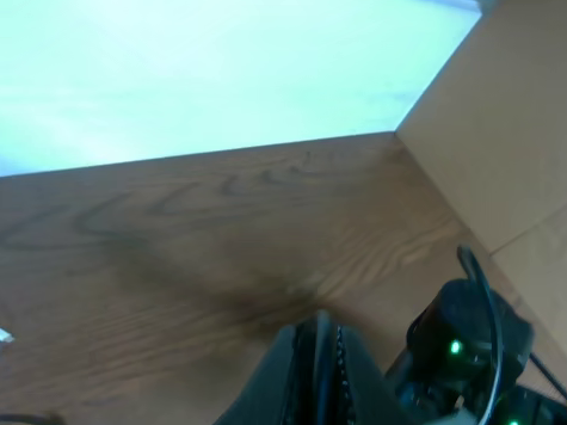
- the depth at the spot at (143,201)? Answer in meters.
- Around 0.648 meters
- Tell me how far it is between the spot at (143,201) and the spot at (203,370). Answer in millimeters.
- Around 285 millimeters
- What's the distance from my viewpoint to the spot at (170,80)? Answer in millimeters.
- Around 588 millimeters
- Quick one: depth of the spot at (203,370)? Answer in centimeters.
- Around 52.6 centimeters
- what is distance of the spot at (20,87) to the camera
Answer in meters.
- Around 0.496 meters
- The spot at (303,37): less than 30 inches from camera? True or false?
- True
